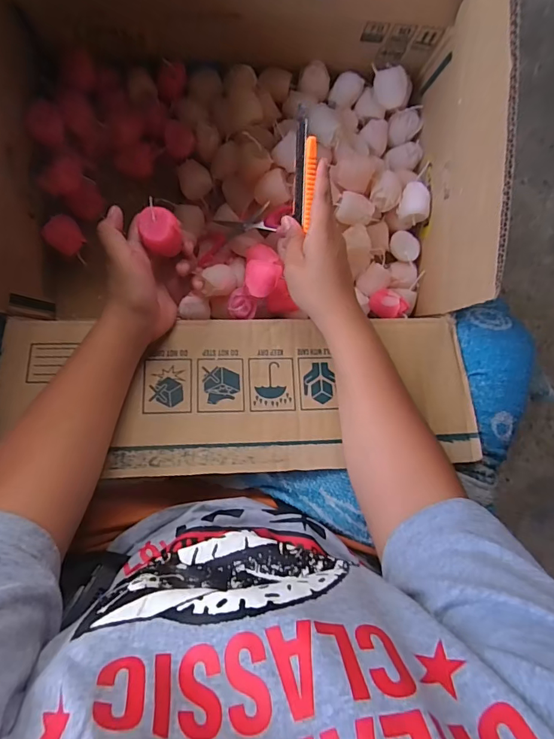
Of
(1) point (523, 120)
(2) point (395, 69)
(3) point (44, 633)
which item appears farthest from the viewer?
(1) point (523, 120)

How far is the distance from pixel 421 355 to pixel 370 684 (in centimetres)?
31.9

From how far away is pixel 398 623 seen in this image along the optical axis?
25.7 cm

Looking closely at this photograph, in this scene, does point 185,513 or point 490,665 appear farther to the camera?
point 185,513

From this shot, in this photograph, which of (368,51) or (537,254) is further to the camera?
(537,254)

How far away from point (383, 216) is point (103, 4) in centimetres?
36.7

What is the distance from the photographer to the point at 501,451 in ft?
1.48

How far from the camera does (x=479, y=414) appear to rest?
1.444 feet

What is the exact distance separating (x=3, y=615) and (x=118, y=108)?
19.94 inches

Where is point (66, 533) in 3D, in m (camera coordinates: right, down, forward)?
(-0.161, 0.125, 0.335)

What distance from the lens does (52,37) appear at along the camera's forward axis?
0.46 meters

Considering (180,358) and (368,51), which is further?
(368,51)

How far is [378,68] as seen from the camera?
509mm

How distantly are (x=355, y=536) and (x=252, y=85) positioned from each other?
50.6 cm

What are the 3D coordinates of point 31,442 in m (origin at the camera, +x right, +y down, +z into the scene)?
(-0.180, 0.054, 0.321)

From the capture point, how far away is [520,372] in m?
0.45

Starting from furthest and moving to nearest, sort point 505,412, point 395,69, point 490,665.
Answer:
point 395,69 > point 505,412 > point 490,665

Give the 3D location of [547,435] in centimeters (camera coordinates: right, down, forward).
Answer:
(65.2, 15.8, 105.7)

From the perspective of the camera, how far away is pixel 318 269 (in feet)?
1.30

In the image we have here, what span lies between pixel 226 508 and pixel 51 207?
0.38 metres

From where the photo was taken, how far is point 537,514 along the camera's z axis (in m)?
1.07

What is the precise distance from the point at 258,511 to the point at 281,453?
0.06 metres

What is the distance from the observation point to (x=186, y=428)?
0.41 metres
